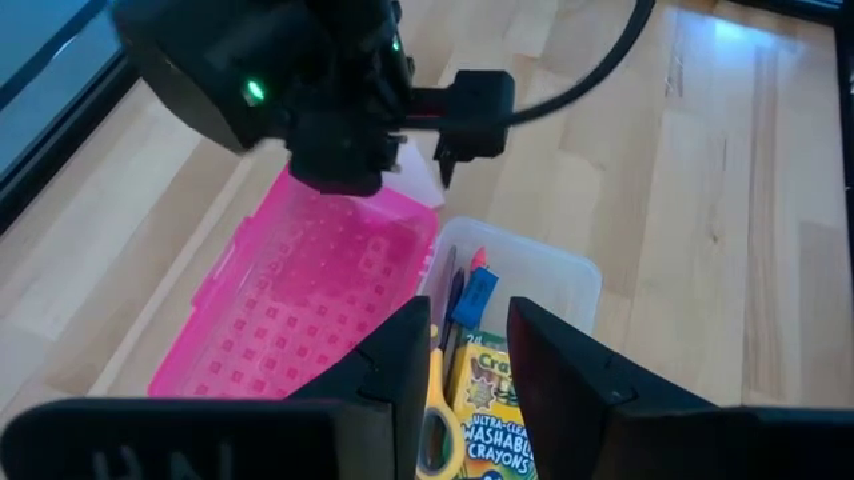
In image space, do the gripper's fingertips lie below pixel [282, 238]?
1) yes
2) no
1
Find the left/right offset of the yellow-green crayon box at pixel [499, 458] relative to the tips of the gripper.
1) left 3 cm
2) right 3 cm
2
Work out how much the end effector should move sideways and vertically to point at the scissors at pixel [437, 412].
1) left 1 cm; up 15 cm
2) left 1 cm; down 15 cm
2
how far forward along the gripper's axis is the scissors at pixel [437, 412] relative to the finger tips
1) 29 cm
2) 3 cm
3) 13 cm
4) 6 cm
3
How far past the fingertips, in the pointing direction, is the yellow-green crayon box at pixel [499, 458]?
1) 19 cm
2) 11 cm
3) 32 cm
2
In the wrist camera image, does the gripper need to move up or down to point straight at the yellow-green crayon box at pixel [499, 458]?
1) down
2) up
1
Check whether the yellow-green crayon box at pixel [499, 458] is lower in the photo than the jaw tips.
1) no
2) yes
2
